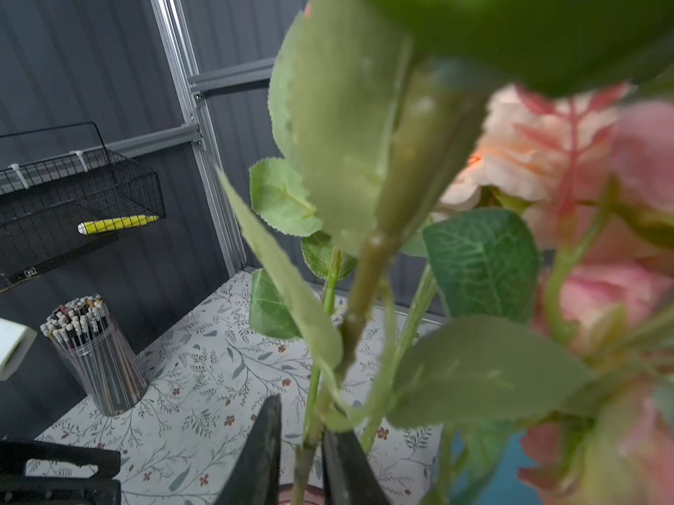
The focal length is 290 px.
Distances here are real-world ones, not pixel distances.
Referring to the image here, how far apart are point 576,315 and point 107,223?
532 mm

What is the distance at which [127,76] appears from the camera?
0.537 m

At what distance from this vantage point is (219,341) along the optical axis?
23.47 inches

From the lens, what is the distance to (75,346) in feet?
1.297

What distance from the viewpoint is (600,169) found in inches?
3.42

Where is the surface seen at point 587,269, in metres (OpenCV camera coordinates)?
(0.074, 0.005, 0.096)

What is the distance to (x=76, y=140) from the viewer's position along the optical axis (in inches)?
18.70

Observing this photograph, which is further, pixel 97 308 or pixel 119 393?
pixel 119 393

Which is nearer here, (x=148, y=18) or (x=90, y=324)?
(x=90, y=324)

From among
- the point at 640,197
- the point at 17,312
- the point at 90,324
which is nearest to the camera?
the point at 640,197

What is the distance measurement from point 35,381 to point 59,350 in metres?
0.167

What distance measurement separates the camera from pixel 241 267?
864 mm

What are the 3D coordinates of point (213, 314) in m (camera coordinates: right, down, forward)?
(-0.301, 0.140, 0.673)

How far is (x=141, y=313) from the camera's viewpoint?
0.629 m

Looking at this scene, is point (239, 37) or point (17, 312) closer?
point (17, 312)

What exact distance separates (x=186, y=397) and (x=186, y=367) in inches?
2.76

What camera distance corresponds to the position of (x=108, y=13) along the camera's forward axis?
493mm

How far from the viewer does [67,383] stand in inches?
20.14

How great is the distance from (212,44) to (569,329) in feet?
2.454

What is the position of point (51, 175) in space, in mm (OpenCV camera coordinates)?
(-484, -122, 435)

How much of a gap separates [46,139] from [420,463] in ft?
2.446

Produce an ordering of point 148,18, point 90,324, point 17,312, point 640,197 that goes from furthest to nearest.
point 148,18 → point 17,312 → point 90,324 → point 640,197

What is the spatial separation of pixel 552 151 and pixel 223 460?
490 mm
